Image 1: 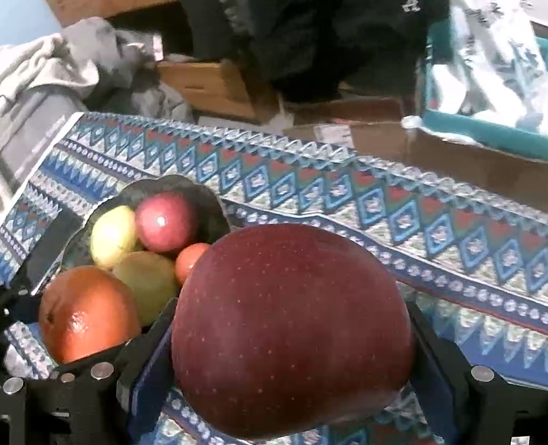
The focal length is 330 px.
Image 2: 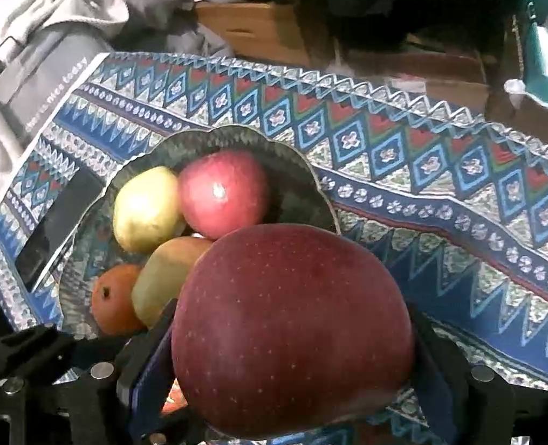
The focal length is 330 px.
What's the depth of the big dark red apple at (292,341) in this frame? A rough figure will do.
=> ~8 centimeters
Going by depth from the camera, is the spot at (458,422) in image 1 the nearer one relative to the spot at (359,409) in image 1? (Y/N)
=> Y
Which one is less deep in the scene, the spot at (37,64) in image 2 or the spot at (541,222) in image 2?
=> the spot at (541,222) in image 2
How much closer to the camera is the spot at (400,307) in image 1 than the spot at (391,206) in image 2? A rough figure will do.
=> 14 centimeters
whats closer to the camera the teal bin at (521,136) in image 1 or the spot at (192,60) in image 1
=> the teal bin at (521,136) in image 1
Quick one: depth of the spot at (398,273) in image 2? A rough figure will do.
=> ~19 centimeters
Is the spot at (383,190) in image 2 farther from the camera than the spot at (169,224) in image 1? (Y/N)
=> N
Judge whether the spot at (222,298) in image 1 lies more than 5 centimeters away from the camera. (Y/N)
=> Y
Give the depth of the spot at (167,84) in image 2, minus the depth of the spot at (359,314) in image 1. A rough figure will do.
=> 28 centimeters
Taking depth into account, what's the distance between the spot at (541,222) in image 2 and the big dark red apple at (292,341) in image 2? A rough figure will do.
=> ~21 centimeters
